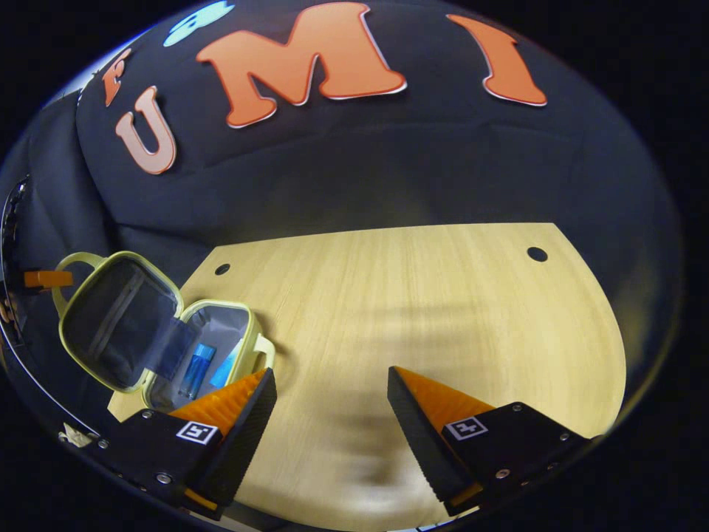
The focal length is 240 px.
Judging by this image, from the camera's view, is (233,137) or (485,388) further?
(233,137)

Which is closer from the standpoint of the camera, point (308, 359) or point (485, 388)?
point (485, 388)

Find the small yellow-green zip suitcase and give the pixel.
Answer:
(161,332)

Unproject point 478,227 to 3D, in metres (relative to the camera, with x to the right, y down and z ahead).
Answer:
(0.328, -0.113, 0.563)

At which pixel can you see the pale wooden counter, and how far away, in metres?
[413, 311], 0.416 metres

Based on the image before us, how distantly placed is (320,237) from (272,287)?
0.730ft

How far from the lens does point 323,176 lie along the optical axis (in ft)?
1.673

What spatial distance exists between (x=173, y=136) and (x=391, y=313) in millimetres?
717

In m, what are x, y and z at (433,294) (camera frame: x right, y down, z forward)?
(0.153, 0.060, 0.437)

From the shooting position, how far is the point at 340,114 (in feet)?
1.239

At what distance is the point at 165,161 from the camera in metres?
0.458

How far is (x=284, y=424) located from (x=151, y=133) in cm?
84.5

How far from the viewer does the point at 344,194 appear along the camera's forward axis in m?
0.553

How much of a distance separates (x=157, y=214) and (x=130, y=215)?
20.1cm

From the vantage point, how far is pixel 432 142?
1.340ft

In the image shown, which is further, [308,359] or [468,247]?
[468,247]

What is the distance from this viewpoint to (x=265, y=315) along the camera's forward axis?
48.1cm

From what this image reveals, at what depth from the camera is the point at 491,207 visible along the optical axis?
51.5 centimetres

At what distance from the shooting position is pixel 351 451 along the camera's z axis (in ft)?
0.765
